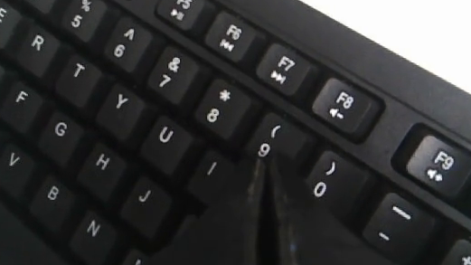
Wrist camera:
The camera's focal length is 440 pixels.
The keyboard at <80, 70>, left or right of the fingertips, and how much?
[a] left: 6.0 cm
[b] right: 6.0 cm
[a]

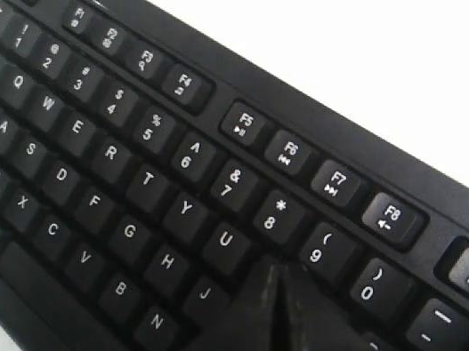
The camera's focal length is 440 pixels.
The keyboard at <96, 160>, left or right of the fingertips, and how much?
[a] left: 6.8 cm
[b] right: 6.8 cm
[a]

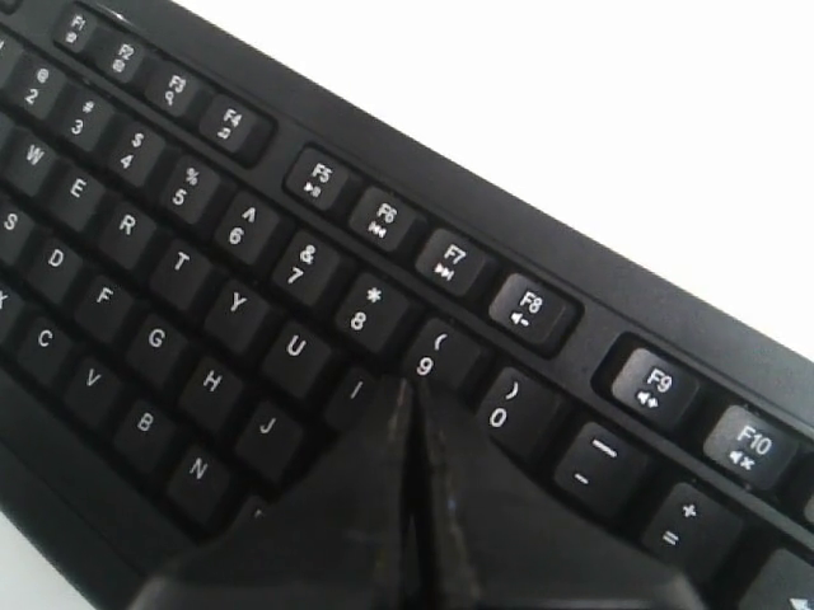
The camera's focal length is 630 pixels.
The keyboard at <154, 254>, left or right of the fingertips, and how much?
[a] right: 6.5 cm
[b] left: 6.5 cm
[b]

